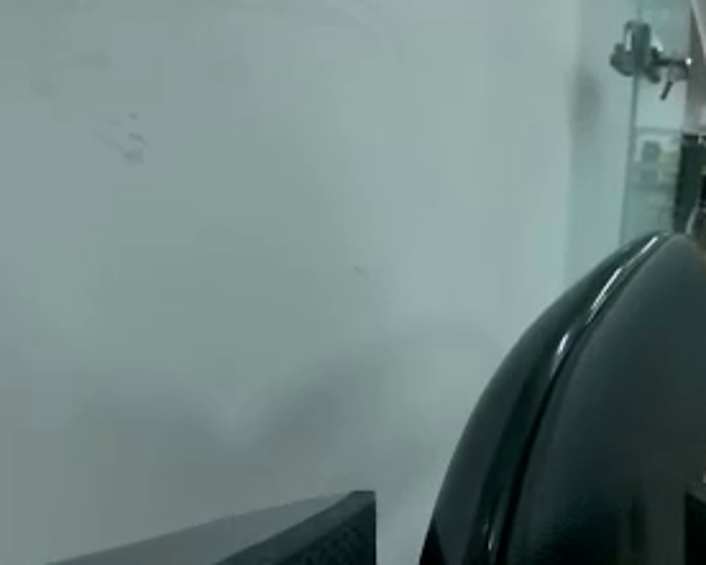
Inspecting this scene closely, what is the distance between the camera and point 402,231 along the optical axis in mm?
385

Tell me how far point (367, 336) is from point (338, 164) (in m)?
0.157

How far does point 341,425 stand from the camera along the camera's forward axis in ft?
1.224

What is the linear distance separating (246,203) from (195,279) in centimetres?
6.1

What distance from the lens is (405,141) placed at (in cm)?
36.3

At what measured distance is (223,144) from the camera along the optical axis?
0.268 metres

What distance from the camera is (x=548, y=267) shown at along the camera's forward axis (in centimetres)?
61.7

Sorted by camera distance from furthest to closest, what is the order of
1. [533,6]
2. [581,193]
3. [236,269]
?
[581,193] > [533,6] > [236,269]

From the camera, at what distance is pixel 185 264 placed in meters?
0.268

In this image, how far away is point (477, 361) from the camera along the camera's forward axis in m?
0.515

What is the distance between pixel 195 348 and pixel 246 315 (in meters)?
0.042

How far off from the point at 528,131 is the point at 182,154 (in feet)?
1.442

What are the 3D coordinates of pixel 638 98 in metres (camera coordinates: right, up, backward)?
(0.392, 0.292, -0.437)

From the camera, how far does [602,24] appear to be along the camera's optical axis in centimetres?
58.0

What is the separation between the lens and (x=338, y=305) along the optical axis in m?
0.353

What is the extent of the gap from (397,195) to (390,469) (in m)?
0.301

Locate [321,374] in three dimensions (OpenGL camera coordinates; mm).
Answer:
(-30, -79, -350)

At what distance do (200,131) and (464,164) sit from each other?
278mm

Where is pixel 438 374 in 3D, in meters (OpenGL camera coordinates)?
(0.099, -0.113, -0.463)

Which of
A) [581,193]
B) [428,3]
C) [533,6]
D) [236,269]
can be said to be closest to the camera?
[236,269]

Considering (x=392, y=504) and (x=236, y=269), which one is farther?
(x=392, y=504)

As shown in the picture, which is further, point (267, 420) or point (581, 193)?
point (581, 193)

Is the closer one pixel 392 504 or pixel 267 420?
pixel 267 420
